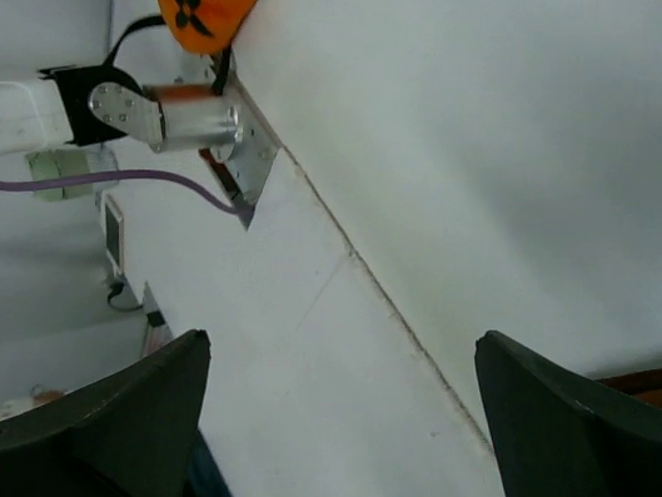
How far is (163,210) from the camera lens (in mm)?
757

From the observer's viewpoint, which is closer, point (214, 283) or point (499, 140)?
point (499, 140)

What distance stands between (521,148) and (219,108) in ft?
1.063

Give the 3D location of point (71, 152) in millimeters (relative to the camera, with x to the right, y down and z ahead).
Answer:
(-421, -156, 820)

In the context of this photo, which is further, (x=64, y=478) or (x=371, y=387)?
(x=371, y=387)

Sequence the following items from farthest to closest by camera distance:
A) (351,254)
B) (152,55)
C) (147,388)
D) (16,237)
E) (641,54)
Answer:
(16,237), (152,55), (351,254), (641,54), (147,388)

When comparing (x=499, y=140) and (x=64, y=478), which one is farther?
(x=499, y=140)

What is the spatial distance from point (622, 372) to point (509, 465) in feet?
0.629

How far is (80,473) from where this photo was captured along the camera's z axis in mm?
77

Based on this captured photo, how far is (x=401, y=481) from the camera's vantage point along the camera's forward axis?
1.442 ft

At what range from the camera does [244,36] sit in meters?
0.483

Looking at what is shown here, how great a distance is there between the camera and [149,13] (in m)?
0.626

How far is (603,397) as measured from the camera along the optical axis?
8.8 centimetres

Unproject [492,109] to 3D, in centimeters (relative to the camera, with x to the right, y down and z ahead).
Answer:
(9.7, -8.3, 29.3)

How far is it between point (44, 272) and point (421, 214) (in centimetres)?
111.7

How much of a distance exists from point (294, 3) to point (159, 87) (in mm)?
160

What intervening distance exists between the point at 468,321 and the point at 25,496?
0.313 metres

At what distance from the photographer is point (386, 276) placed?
40.2 cm

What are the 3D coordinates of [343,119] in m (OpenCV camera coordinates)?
(0.010, -0.103, 0.398)

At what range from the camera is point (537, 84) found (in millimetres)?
268

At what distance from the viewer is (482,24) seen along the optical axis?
0.286 m

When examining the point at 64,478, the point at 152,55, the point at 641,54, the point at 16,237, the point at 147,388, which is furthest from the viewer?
the point at 16,237

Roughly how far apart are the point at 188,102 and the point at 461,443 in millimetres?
396
